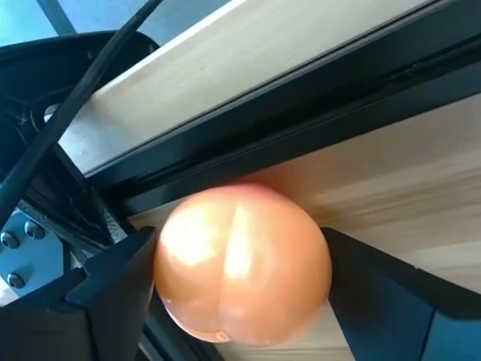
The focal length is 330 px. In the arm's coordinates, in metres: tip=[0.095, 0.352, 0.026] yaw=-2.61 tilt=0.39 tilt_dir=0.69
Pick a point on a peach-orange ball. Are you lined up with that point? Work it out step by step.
Peach-orange ball: pixel (242, 263)
Going straight down, the gripper lands at: (237, 240)
Gap right in the image ~ 0.008 m
Gap up in the image ~ 0.007 m, ignoring height (the point only appears below the landing spot because of the viewpoint)
Image right, in the arm's axes = (cos(yaw), sin(yaw)) = (cos(-2.61), sin(-2.61)) = (-0.862, -0.507)
Image up, in the arm's axes = (-sin(yaw), cos(yaw)) = (0.507, -0.862)
Move = gap right * image right + gap up * image up = 0.008 * (-0.862, -0.507) + 0.007 * (0.507, -0.862) = (-0.003, -0.010) m
Goal = tip + move = (0.095, 0.352) + (-0.003, -0.010) = (0.092, 0.342) m
Length of the move = sqrt((-0.003)**2 + (-0.010)**2) = 0.010 m
Lined up (within 0.02 m)? 0.010 < 0.02, so yes
